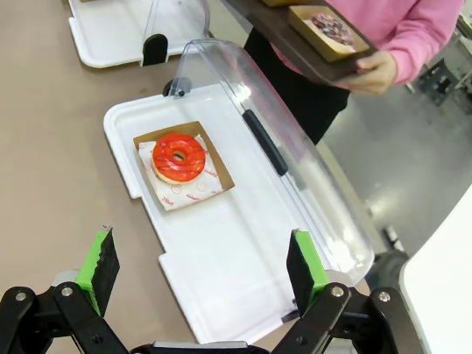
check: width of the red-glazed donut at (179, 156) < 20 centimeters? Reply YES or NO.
YES
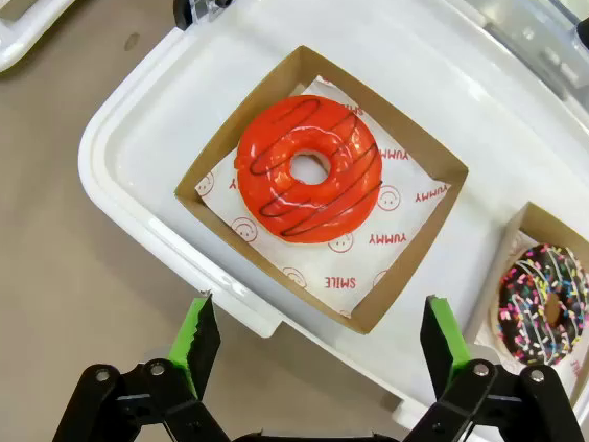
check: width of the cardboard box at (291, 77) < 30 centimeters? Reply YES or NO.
YES
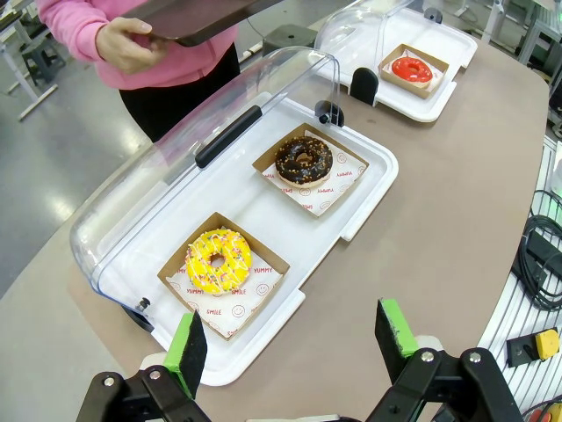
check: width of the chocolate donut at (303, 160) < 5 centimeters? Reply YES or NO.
NO
